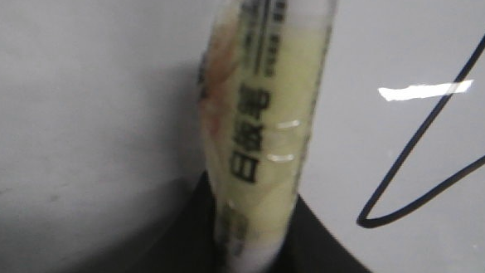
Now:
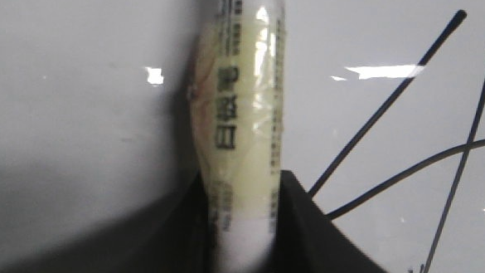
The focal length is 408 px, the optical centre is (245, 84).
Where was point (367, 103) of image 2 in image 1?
[415, 116]
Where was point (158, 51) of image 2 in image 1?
hidden
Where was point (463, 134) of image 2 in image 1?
out of view
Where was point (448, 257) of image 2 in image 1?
out of view
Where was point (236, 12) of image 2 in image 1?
moved
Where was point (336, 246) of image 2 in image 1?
on the gripper
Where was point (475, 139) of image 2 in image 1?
out of view
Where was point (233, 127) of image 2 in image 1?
moved
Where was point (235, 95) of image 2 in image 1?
moved
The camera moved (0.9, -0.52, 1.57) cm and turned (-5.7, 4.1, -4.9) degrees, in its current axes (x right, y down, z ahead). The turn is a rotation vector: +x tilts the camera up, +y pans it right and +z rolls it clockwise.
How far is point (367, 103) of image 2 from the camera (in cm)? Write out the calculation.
Same point in image 1: (415, 116)
Lens distortion: small
With the camera's turn undone = (415, 116) rotated by (5.7, -4.1, 4.9) degrees = (380, 88)
Parallax in y = 88 - 103 = -15 px
Pixels from centre = 88 - 84 = 4 px
Depth = (focal length * move down - pixels from centre * move ahead) / parallax = (408 * (-0.52) - 4 * 1.57) / (-15) = (-212.16 - 6.28) / (-15) = -218.44 / (-15) = 14.6 cm
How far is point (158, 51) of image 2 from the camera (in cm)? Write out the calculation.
Same point in image 1: hidden, so can't triangulate
Depth by eye ≈ 11.0 cm
